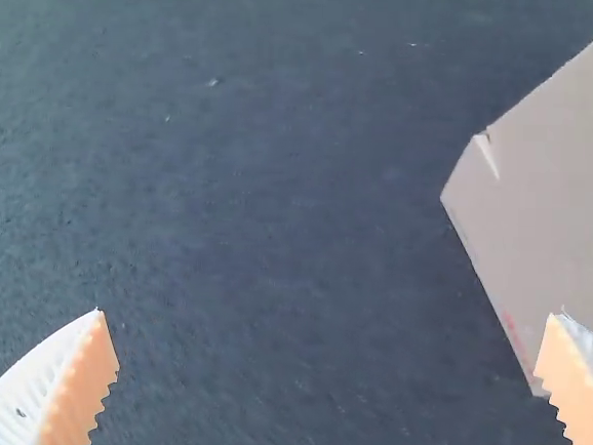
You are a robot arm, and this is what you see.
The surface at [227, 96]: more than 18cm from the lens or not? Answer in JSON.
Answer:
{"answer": true}
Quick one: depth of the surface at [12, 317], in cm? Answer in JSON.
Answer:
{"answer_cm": 30.5}
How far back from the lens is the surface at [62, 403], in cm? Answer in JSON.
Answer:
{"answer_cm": 9.6}
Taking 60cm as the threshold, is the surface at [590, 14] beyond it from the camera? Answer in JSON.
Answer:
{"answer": false}
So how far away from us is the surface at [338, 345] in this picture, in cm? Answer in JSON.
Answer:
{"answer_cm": 29.4}
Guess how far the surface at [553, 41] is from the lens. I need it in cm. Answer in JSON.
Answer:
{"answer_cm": 34.2}
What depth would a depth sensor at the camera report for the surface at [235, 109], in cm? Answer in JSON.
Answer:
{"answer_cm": 33.5}
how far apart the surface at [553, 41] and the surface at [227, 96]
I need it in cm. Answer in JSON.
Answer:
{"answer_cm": 22.7}
